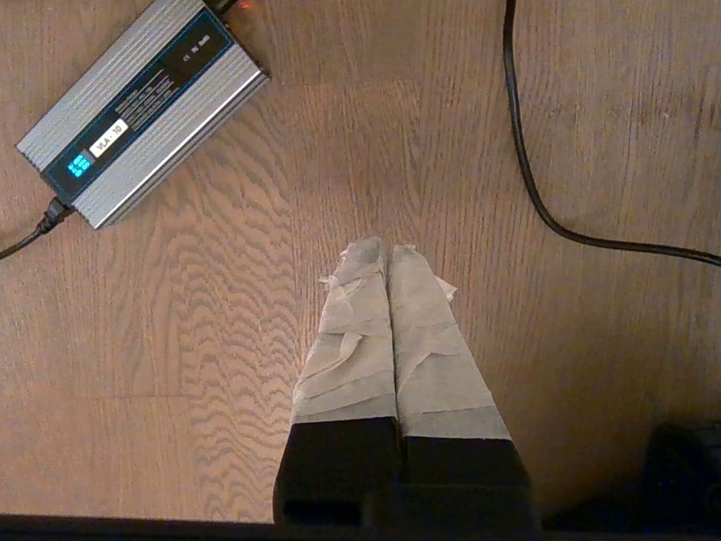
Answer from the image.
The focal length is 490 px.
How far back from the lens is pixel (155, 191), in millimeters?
The z-distance from the camera to pixel (155, 191) is 498 millimeters.
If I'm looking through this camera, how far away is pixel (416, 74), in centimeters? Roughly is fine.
The depth of pixel (416, 74) is 48 centimeters.
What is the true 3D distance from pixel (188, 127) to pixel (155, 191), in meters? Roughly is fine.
A straight line from pixel (188, 127) to pixel (155, 191) would be 0.10 meters long.
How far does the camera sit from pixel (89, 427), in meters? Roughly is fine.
The range from the camera to pixel (89, 427) is 0.57 meters.
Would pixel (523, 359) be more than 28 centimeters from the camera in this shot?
Yes
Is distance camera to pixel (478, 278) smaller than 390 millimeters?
No
